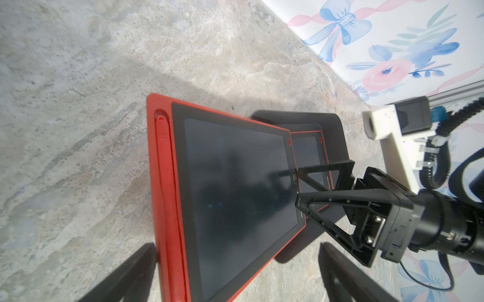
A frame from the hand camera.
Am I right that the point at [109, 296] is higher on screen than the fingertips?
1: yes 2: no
2
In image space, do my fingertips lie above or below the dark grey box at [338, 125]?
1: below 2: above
1
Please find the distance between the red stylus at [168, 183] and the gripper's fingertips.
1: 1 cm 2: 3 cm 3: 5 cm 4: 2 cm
3
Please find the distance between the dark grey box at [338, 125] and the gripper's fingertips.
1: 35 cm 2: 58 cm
1
